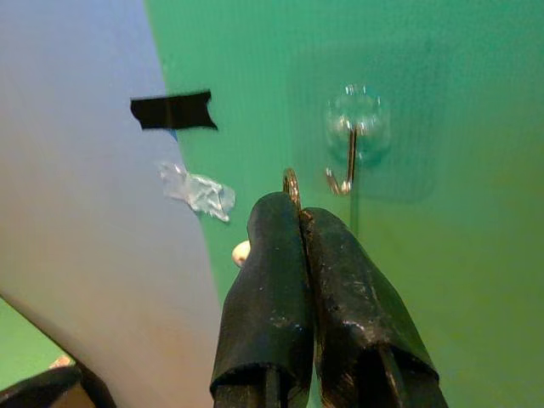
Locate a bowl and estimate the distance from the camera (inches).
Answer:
I can't find the bowl in this picture.
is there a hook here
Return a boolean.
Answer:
True
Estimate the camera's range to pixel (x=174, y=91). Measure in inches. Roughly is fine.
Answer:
7 inches or so.
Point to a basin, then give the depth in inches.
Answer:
This photo doesn't show any basin.
